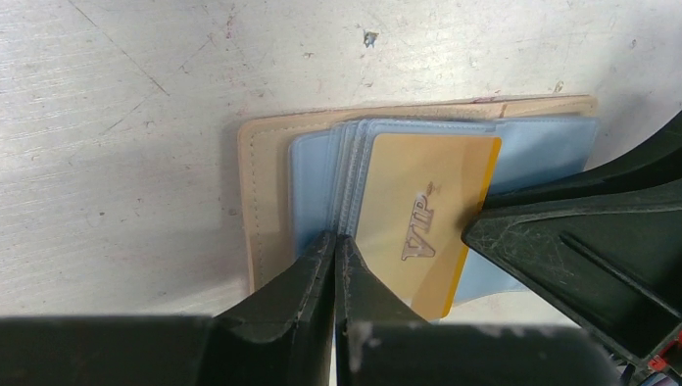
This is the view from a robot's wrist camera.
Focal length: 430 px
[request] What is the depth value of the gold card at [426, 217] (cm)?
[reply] 16.3
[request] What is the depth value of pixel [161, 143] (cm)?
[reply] 11.8
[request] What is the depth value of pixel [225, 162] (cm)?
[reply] 12.9
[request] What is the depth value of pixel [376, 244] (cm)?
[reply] 16.0
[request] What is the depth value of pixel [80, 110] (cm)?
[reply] 10.6
